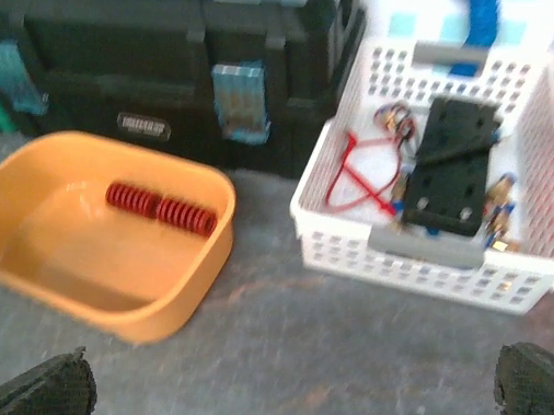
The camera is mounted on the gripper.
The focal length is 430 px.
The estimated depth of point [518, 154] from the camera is 45.9 centimetres.
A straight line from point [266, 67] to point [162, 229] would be 18.9 centimetres long.
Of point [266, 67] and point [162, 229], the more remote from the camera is point [162, 229].
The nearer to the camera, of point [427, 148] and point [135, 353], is point [135, 353].
